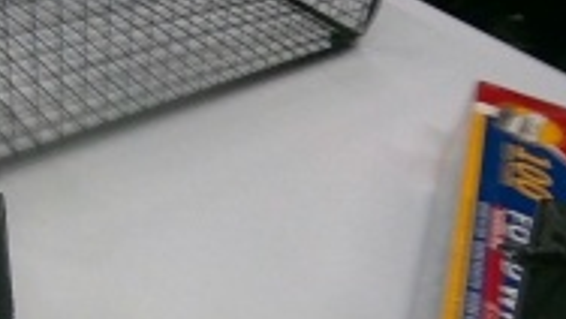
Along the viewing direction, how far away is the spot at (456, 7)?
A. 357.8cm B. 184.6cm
B
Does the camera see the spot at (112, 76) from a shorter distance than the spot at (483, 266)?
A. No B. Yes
A
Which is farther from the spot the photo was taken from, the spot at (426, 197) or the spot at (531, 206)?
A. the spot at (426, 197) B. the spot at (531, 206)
A
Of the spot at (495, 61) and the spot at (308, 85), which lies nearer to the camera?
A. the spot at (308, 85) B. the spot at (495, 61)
A
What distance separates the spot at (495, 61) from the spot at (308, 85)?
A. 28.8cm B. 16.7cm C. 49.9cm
B
